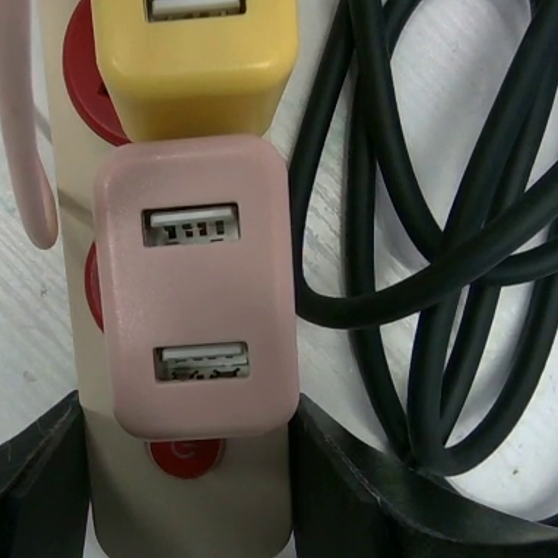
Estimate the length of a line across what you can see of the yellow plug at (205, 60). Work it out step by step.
Physical size ≈ 2.9 cm
Edges: (97, 60), (295, 60)
Size in the image = 295 − 97 = 198 px
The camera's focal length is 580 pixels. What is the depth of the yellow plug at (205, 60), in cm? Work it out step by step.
Depth = focal length × physical size ÷ size in the image = 580 × 2.9 ÷ 198 = 8.5 cm
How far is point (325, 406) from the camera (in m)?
0.156
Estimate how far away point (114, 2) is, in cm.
8.0
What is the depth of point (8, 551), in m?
0.080
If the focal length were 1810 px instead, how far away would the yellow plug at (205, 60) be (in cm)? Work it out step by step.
Depth = focal length × physical size ÷ size in the image = 1810 × 2.9 ÷ 198 = 26.5 cm
